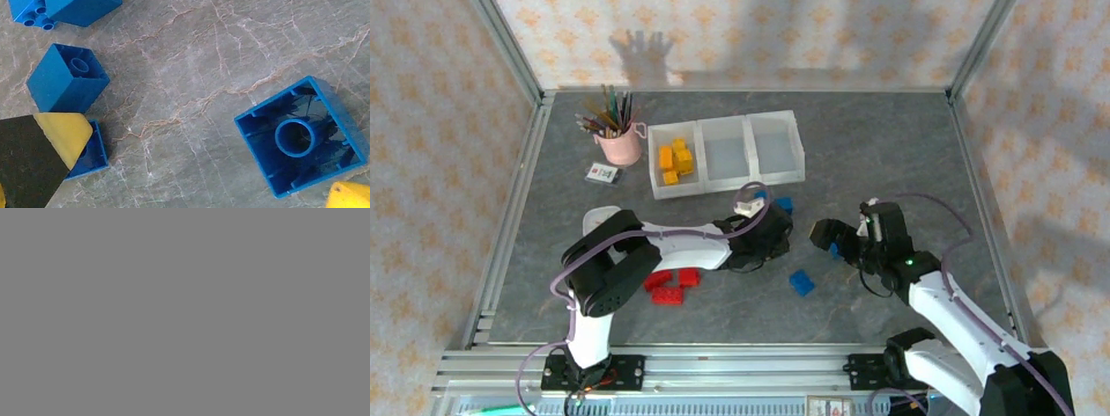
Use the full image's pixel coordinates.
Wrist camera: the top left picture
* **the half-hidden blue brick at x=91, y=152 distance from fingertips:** 5.0 in
